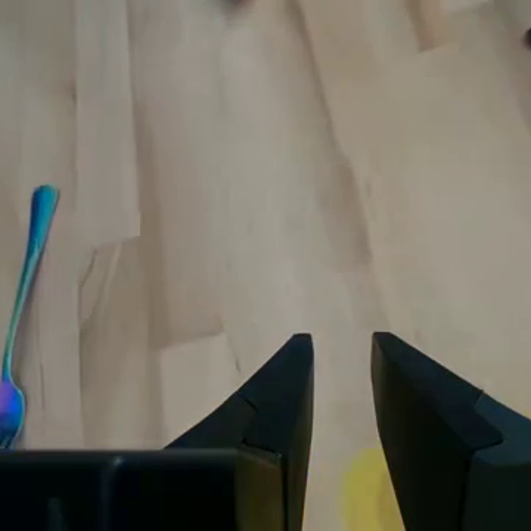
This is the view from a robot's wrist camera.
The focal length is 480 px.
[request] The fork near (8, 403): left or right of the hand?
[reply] Hmm, left.
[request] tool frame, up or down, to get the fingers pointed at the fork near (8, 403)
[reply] The gripper should go down.
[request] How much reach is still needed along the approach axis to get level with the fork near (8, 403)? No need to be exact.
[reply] Around 14 cm to go.
